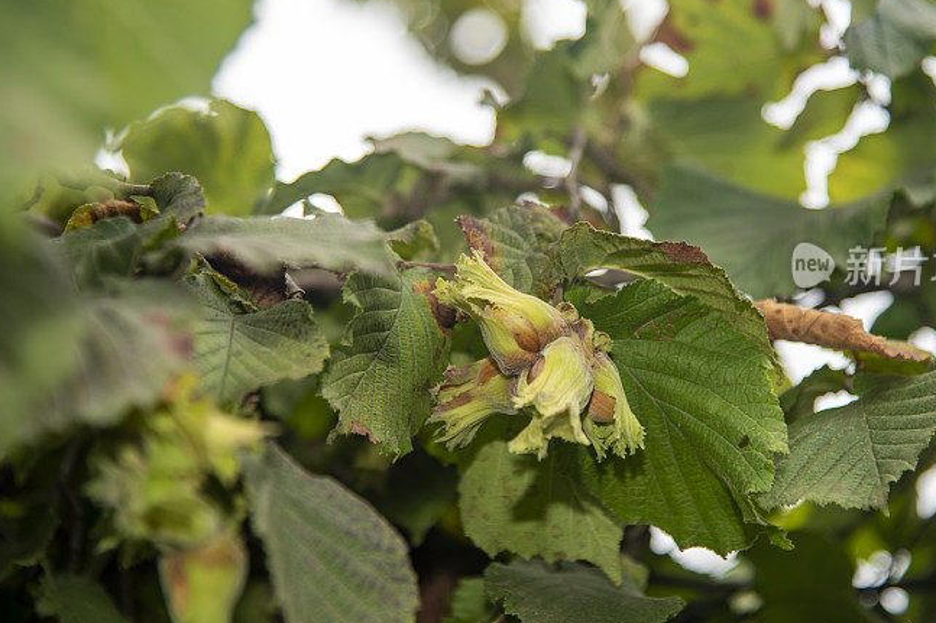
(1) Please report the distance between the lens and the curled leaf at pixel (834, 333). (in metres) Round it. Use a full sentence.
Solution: The photo places the curled leaf at pixel (834, 333) at a depth of 0.31 meters.
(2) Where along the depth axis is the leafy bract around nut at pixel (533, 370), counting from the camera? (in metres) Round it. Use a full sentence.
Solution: The leafy bract around nut at pixel (533, 370) appears at a camera distance of 0.27 meters.
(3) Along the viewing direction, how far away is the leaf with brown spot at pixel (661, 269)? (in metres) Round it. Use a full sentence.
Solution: The leaf with brown spot at pixel (661, 269) appears at a camera distance of 0.30 meters.
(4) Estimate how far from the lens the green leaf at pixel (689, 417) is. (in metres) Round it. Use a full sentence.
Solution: The camera sees the green leaf at pixel (689, 417) at a depth of 0.29 meters.
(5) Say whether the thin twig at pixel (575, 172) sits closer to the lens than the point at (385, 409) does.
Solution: no
